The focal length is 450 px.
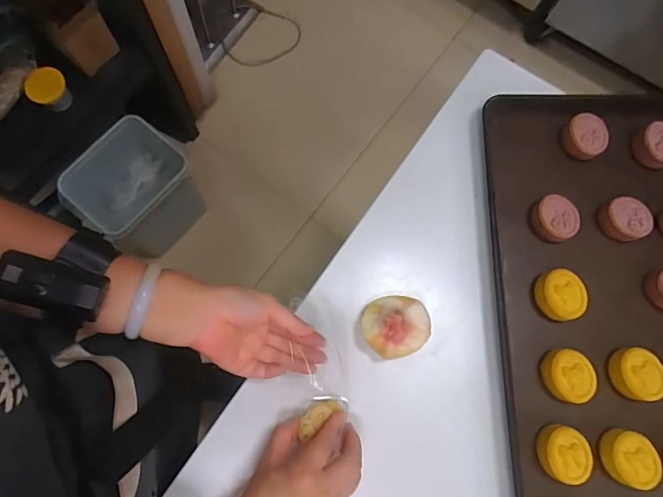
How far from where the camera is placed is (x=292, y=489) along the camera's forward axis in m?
0.366

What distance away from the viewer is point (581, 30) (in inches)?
70.01

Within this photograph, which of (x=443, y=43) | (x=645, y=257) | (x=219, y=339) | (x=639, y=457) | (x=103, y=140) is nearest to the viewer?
(x=219, y=339)

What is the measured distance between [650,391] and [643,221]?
0.589ft

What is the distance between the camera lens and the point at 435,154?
52.7 cm

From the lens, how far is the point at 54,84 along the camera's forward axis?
0.935 metres

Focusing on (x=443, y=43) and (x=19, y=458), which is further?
(x=443, y=43)

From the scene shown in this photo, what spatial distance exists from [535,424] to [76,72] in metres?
1.149

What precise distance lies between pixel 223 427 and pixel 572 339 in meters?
0.382

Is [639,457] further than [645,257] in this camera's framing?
No

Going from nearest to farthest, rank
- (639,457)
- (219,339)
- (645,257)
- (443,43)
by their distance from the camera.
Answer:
(219,339)
(639,457)
(645,257)
(443,43)

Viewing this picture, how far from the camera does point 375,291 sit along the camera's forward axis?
0.500 metres

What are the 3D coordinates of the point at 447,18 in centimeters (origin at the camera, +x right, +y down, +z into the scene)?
(38.1, -76.6, 153.3)

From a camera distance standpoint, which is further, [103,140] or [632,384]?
[103,140]

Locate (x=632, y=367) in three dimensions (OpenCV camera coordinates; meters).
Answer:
(0.303, 0.121, 0.473)

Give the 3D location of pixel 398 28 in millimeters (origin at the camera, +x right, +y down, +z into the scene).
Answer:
(236, -788, 1641)

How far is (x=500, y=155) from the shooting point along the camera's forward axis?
54.0 cm

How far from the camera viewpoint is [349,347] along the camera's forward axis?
1.576ft

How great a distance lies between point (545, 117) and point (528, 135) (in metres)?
0.031

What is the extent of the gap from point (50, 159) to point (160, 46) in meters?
0.431

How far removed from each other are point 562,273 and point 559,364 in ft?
0.308

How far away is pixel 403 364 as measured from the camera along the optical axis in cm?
48.2

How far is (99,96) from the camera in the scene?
1072 mm
